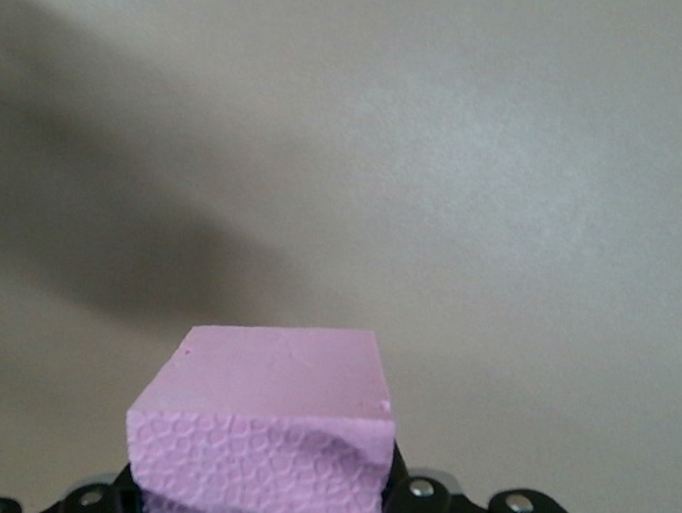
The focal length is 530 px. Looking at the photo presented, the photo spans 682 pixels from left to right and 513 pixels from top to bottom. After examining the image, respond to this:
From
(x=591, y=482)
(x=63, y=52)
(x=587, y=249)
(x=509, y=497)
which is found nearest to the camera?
(x=509, y=497)

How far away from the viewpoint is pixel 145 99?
0.915 ft

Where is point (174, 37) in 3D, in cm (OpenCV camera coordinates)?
(-8.9, -11.7, 27.3)

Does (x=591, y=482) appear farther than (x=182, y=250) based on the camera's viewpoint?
Yes

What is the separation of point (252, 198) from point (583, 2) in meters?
0.205

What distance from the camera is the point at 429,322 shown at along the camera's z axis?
0.315 metres

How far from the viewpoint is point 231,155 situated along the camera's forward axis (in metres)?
0.288

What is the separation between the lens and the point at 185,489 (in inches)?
4.55

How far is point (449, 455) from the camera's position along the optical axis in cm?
33.5

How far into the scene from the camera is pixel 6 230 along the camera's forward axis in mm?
291

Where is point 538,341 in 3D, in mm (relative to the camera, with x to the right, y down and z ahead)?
(118, 51, 321)

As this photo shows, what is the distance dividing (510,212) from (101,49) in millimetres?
243

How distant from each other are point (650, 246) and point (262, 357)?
10.32 inches

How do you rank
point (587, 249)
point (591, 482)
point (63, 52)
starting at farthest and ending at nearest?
point (591, 482) → point (587, 249) → point (63, 52)

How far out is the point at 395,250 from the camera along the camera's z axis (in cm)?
30.5

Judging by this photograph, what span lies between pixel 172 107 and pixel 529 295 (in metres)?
0.230

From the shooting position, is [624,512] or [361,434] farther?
[624,512]

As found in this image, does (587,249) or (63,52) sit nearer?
(63,52)

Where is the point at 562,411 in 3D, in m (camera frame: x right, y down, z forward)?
(0.135, 0.095, 0.332)

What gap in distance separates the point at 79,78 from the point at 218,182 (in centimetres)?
9.4

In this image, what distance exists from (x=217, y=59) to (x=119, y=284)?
0.460 ft

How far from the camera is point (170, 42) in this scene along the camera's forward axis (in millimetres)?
273

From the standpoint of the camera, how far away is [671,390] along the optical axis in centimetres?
33.2
